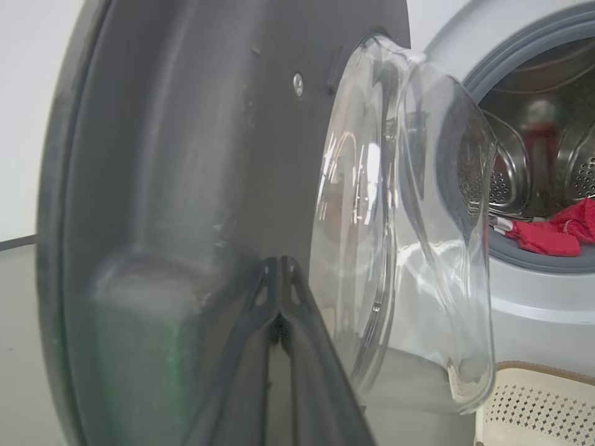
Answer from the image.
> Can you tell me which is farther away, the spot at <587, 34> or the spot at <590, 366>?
spot at <590, 366>
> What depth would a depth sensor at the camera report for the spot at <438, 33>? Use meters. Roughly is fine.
0.38
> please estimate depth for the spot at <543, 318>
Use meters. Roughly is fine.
0.48
